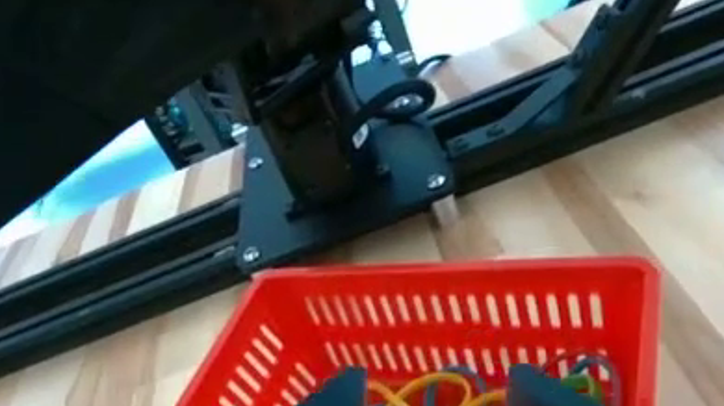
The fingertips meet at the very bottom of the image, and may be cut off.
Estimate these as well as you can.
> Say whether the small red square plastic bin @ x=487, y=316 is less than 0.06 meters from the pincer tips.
Nope
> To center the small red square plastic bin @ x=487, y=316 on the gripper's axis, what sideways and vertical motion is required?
Right 0.025 meters and down 0.026 meters
